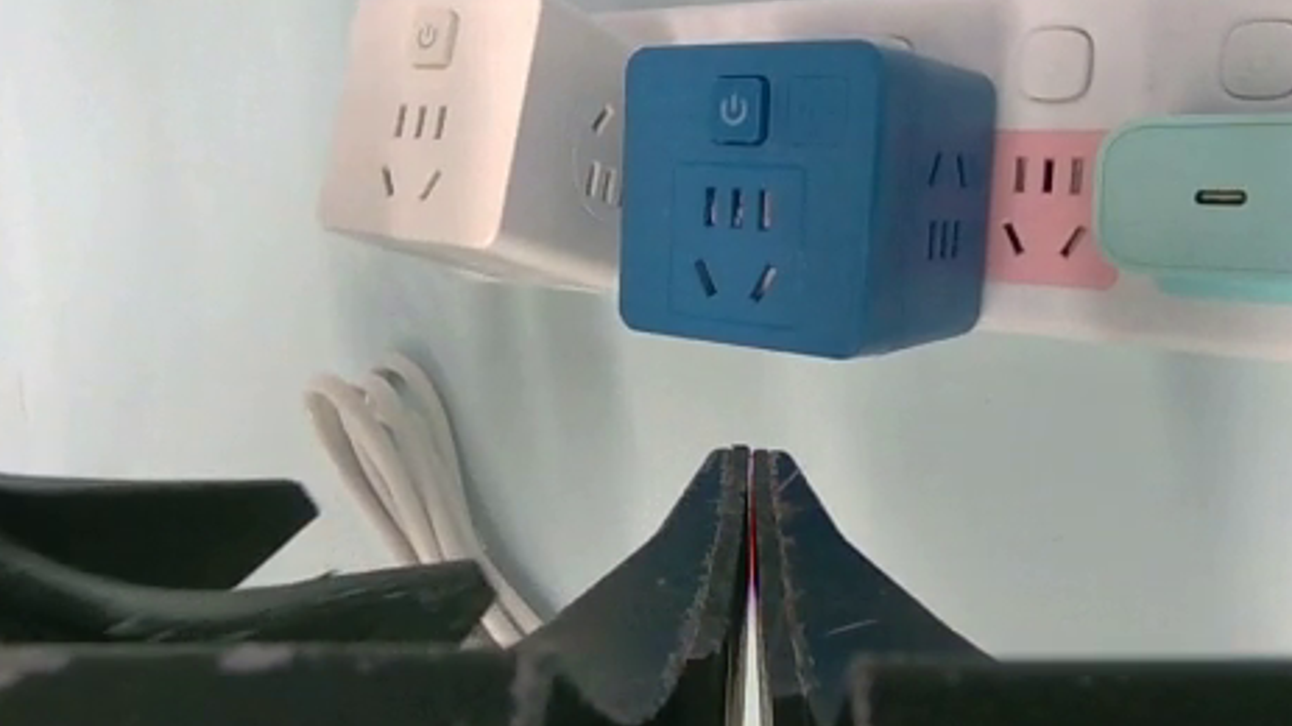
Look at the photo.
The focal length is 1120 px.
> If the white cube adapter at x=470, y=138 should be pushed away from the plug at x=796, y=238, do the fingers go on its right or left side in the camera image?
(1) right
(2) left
1
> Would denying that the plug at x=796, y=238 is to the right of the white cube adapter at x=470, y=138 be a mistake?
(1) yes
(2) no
1
